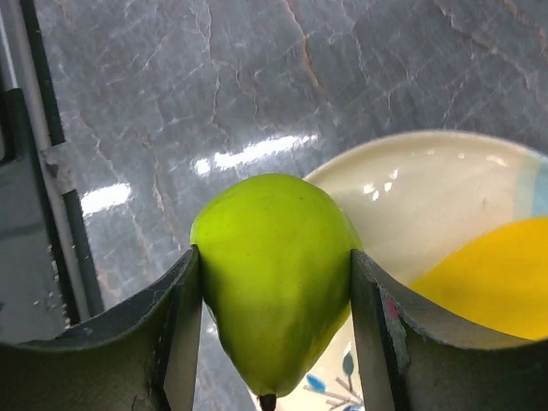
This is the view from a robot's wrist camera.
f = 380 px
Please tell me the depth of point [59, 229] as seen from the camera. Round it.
28 centimeters
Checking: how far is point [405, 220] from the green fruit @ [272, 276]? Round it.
10 centimeters
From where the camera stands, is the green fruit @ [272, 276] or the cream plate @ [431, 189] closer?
the green fruit
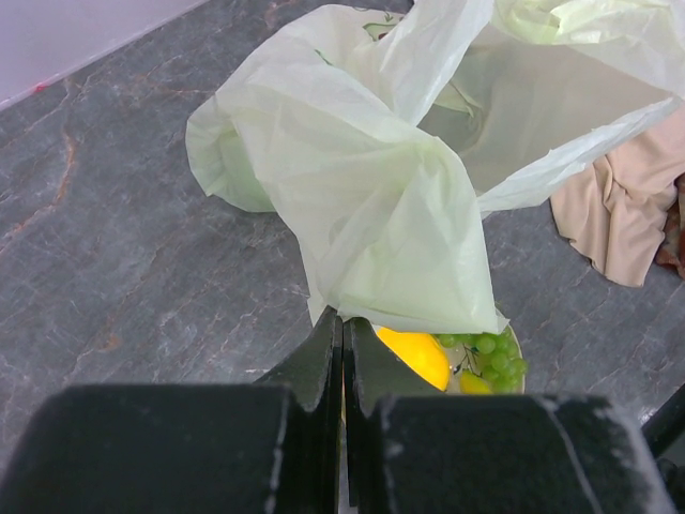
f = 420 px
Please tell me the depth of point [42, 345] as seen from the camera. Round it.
41 centimeters
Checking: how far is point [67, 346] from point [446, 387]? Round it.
38 centimeters
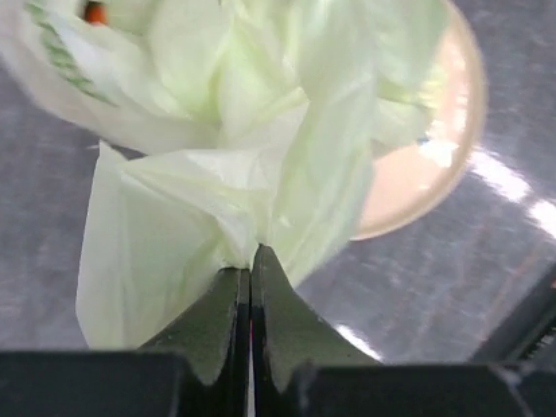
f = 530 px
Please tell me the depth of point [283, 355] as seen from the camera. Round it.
8 centimeters
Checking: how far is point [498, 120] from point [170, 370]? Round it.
41 centimeters
